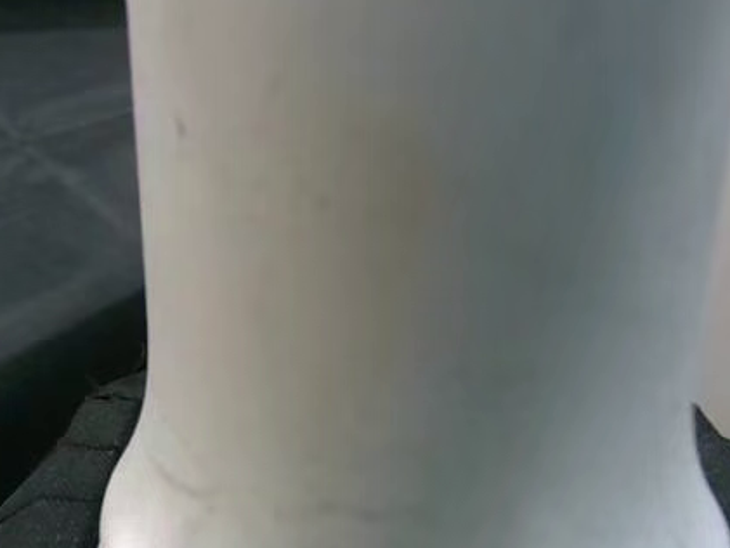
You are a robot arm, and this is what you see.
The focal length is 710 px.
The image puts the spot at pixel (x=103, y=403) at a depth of 0.080 metres.
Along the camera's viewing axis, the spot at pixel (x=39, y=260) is 0.187 metres out.
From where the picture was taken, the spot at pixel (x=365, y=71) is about 0.049 metres away.
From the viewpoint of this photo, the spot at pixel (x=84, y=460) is 0.069 metres away.
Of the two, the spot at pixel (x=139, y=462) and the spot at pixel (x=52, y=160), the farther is the spot at pixel (x=52, y=160).
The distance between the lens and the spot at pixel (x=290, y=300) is 0.055 metres.
